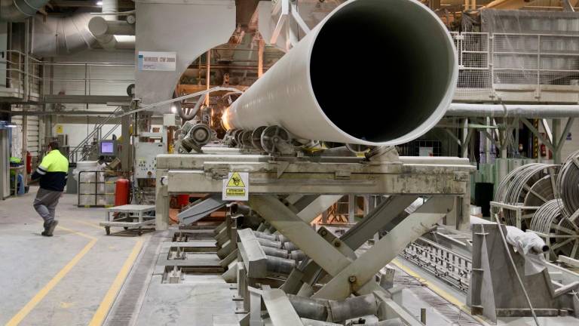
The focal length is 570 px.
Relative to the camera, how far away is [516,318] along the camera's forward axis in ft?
19.0

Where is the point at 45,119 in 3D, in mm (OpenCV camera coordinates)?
(-9811, -1744, 22984)

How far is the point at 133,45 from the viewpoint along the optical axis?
19.2 meters

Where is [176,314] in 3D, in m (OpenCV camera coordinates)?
(-1.18, 1.58, 5.96)

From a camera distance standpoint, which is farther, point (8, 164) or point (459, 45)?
point (8, 164)

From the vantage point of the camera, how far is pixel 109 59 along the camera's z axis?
2431 centimetres

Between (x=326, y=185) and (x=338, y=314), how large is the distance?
97 cm

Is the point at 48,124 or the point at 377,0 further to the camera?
the point at 48,124

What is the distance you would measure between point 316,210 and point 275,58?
11.6 meters

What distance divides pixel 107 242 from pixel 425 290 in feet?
18.9

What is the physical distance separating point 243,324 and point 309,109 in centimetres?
197

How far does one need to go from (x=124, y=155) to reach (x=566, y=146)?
600 inches

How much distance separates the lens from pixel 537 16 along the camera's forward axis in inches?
510

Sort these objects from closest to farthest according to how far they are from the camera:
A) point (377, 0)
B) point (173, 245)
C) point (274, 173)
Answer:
point (377, 0) → point (274, 173) → point (173, 245)

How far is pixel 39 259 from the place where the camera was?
8.59 metres

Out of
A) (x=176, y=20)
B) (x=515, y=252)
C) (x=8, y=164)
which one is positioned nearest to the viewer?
(x=515, y=252)

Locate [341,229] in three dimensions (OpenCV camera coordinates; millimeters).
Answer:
(995, 1271, 11008)

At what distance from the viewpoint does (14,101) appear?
16328mm

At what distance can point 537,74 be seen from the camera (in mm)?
12734

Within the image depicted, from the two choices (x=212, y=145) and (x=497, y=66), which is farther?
(x=497, y=66)

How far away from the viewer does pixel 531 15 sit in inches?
507

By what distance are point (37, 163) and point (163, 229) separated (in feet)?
65.4

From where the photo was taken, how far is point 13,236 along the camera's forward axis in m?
10.3
